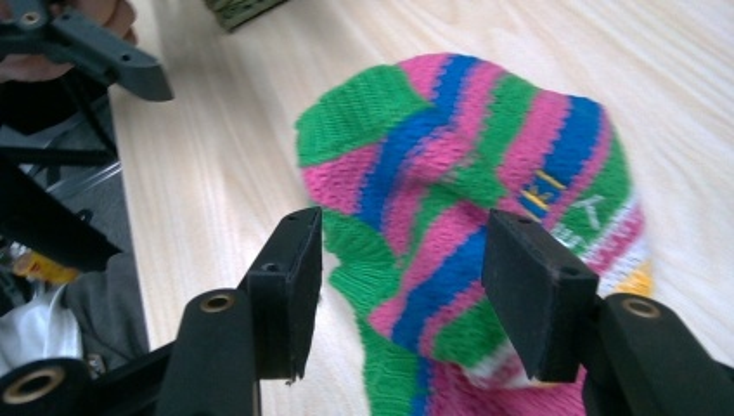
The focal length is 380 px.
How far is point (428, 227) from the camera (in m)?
0.15
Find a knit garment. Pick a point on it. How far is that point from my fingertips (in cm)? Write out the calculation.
Where the fingertips would meet: pixel (396, 229), depth ≈ 11.2 cm
Knit garment: pixel (437, 143), depth ≈ 13.8 cm
Forward = object depth - fingertip depth = 13.8 - 11.2 = 2.6 cm
Right of the fingertips ≈ 1.7 cm
Down from the fingertips ≈ -3.0 cm
Straight-line distance = √(forward² + right² + down²) = √(2.6² + 1.7² + (-3.0)²) = 4.3 cm
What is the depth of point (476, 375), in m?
0.13
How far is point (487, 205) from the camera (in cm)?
14.1
